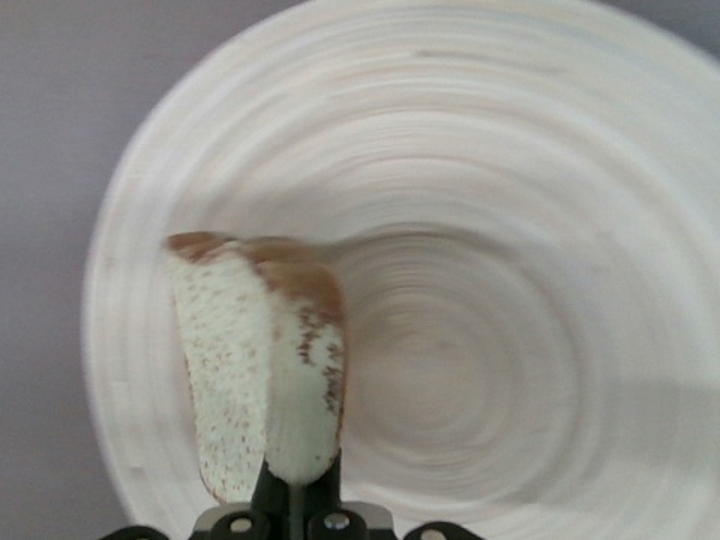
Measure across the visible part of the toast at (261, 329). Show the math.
Actual size: about 6.3 cm
Opposite edges: (247, 239), (287, 482)
Size in the image = sqrt((287 - 247)^2 + (482 - 239)^2) = 246 px
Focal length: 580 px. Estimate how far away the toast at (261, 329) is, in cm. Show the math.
Distance = focal length * actual size / size in the image = 580 * 6.3 / 246 = 14.9 cm
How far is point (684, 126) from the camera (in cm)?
18.0
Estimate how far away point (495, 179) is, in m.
0.22
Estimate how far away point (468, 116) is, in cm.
21.0
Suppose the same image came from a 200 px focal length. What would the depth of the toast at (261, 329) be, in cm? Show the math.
Distance = focal length * actual size / size in the image = 200 * 6.3 / 246 = 5.1 cm
